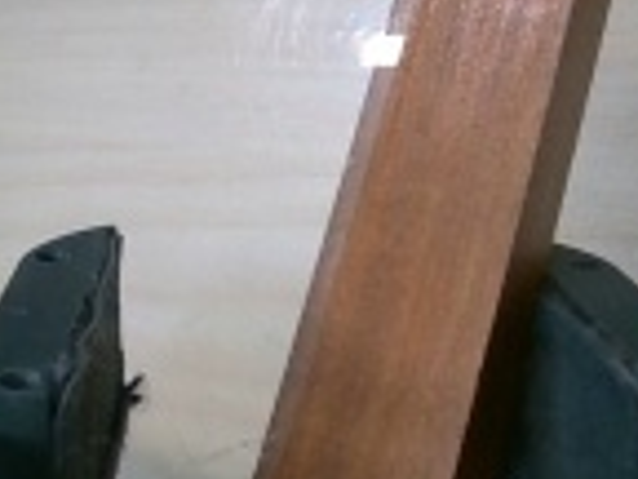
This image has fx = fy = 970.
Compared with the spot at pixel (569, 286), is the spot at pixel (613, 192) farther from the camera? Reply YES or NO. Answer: YES
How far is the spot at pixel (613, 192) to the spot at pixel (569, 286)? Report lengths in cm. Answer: 6.4
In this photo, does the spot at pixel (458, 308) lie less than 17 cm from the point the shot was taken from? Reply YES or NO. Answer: YES
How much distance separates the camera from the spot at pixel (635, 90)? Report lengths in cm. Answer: 15.2
